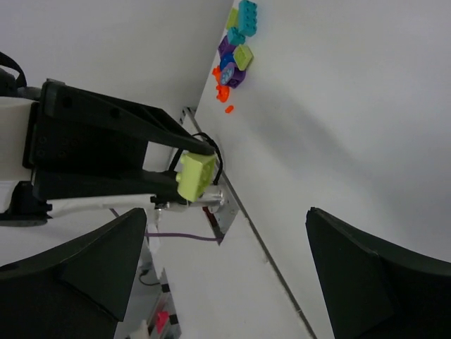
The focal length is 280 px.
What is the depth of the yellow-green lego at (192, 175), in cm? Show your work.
Actual size ~ 2.5 cm
Opposite edges: (180, 172), (211, 180)
Size in the image = sqrt((211 - 180)**2 + (180 - 172)**2) = 32 px
Distance from the camera = focal length * actual size / size in the image = 280 * 2.5 / 32 = 21.9 cm
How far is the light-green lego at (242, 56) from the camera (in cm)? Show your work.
Actual size ~ 4.0 cm
Opposite edges: (235, 61), (252, 52)
Size in the image = sqrt((252 - 235)**2 + (61 - 52)**2) = 19 px
Distance from the camera = focal length * actual size / size in the image = 280 * 4.0 / 19 = 58.9 cm
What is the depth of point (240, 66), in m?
0.581
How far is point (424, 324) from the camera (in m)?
0.063
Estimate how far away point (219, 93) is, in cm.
67.7
